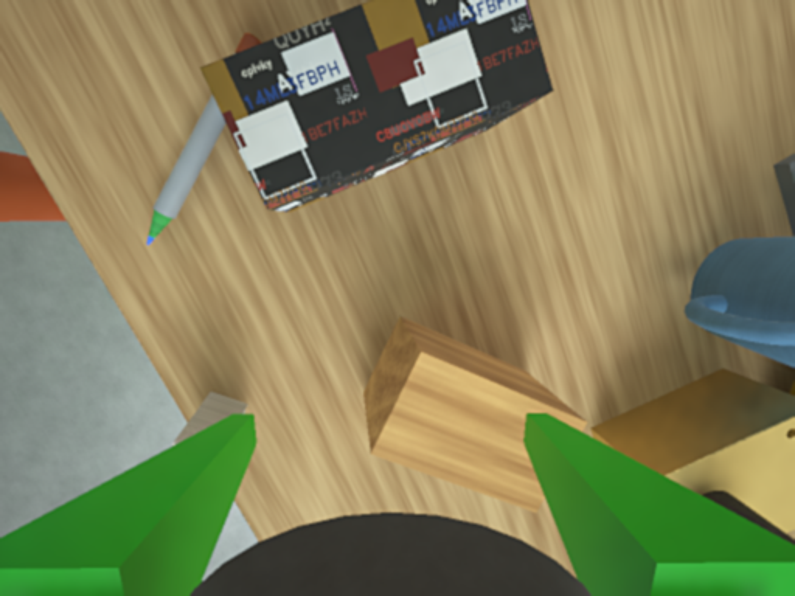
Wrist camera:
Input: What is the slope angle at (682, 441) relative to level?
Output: 90°
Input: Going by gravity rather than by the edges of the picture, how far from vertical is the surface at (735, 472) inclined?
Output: 90°
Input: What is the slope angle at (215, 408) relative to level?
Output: 90°
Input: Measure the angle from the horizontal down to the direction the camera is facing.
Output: 76°
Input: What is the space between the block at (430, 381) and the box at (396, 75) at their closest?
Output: 0.073 m
